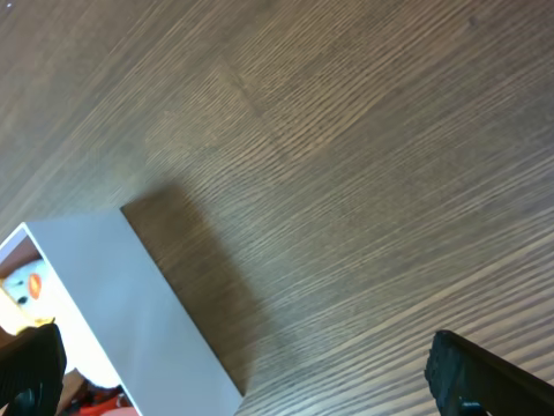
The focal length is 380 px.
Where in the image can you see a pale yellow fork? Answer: Not in view
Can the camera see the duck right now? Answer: Yep
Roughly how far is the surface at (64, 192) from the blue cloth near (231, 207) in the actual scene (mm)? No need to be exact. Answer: No blue cloth in this image
